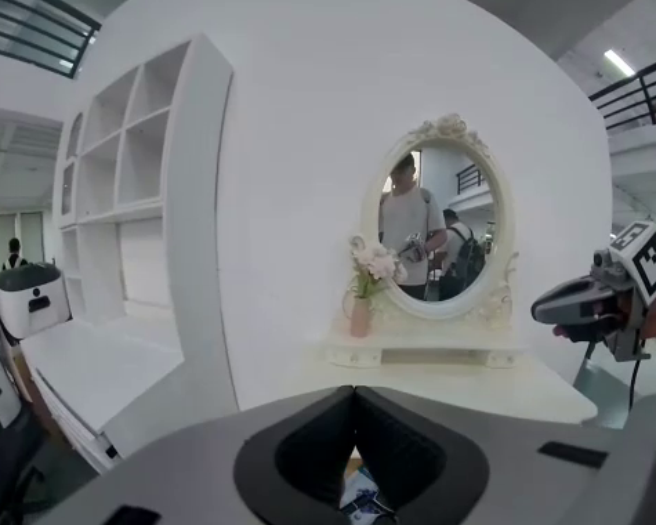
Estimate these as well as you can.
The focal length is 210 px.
Let me know whether the point at (374,94) is farther from the camera than 30 centimeters.
a. No
b. Yes
Answer: b
Let me know whether the point at (432,427) is farther from the camera than 3.8 centimeters.
a. No
b. Yes
Answer: b
Let me know whether the point at (474,395) is farther from the camera than 100 centimeters.
a. Yes
b. No
Answer: b
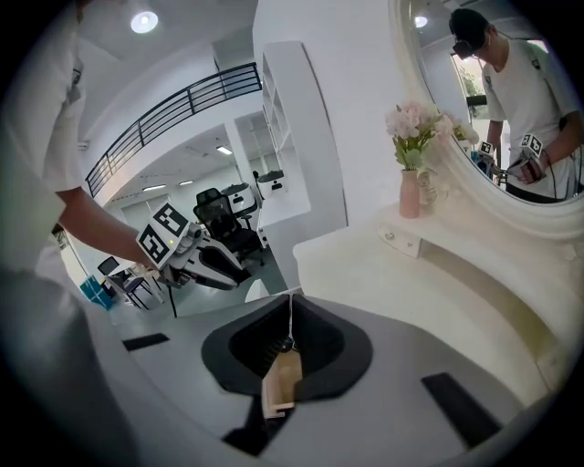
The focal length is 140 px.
Let me know whether the point at (221,282) is farther from the camera than 10 centimeters.
a. No
b. Yes
Answer: b
Let me know whether the point at (203,181) is farther from the camera than 300 centimeters.
a. Yes
b. No
Answer: a
Let me know whether the point at (354,167) is farther from the camera than 40 centimeters.
a. Yes
b. No
Answer: a
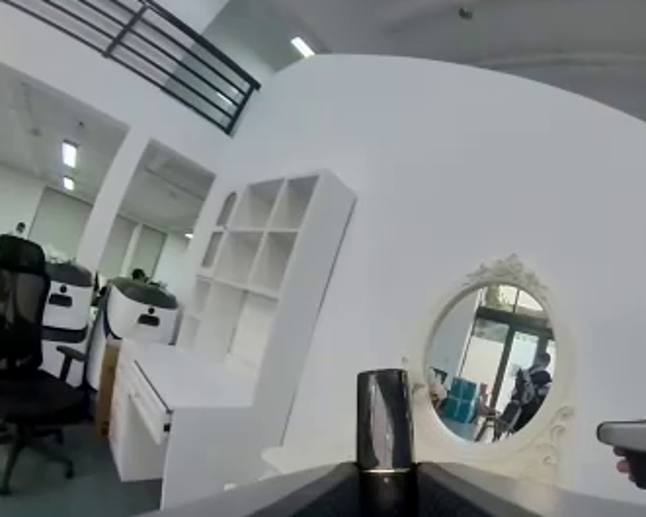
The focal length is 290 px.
Let me know whether the point at (350,356) is farther from the camera than 300 centimeters.
a. No
b. Yes
Answer: a
Let me know whether the point at (299,174) is farther from the camera than 400 centimeters.
a. No
b. Yes
Answer: a
Let me know whether the point at (233,348) is farther from the camera than 500 centimeters.
a. No
b. Yes
Answer: a
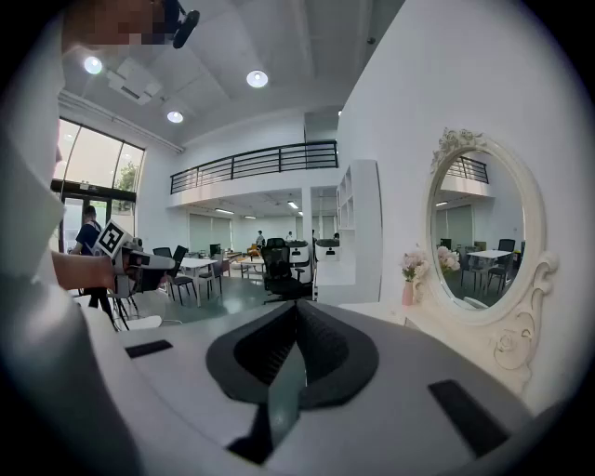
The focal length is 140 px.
Let me know whether the point at (353,180) is farther from the camera than 200 centimeters.
a. Yes
b. No
Answer: b
Let me know whether the point at (261,297) is farther from the camera than 100 centimeters.
a. No
b. Yes
Answer: b
Let me know whether the point at (349,183) is farther from the camera than 60 centimeters.
a. No
b. Yes
Answer: b
